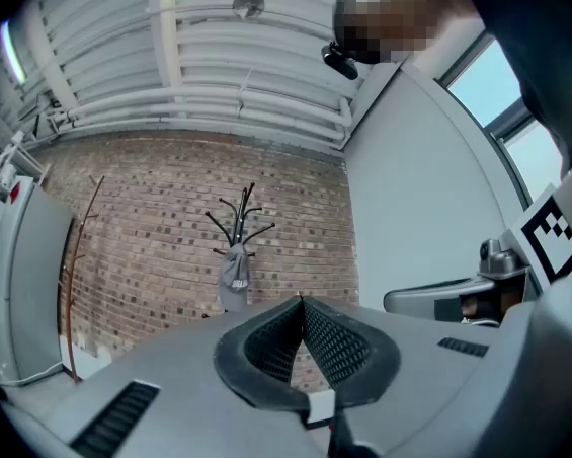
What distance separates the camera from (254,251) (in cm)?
108.4

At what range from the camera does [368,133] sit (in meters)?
1.247

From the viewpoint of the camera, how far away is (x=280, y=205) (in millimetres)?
1245

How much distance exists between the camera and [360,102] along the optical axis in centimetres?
111.4

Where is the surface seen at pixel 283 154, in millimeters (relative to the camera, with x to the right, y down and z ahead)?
(-29, -748, 1438)

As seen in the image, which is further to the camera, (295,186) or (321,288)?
(295,186)

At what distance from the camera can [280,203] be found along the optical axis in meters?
1.250

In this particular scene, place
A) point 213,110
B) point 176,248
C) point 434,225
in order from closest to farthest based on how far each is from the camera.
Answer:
point 434,225 → point 176,248 → point 213,110

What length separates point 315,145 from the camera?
5.115 feet

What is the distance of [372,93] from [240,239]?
167.2 centimetres

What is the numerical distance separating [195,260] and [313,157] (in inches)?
56.72

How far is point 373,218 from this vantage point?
1135 mm

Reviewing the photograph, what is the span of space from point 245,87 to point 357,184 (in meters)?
1.341

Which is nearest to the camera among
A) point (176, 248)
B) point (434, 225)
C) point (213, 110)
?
point (434, 225)

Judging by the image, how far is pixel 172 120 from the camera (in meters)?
1.127

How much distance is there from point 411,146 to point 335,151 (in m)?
0.943

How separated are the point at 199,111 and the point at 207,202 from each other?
2.805 feet

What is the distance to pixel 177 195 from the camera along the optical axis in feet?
3.546

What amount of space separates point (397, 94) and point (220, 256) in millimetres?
1986

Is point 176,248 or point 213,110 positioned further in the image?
point 213,110

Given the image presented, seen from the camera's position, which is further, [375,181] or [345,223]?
[345,223]

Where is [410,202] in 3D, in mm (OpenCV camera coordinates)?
(820, -174, 813)

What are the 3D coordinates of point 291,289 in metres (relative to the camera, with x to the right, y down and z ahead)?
(0.032, 0.431, 1.053)
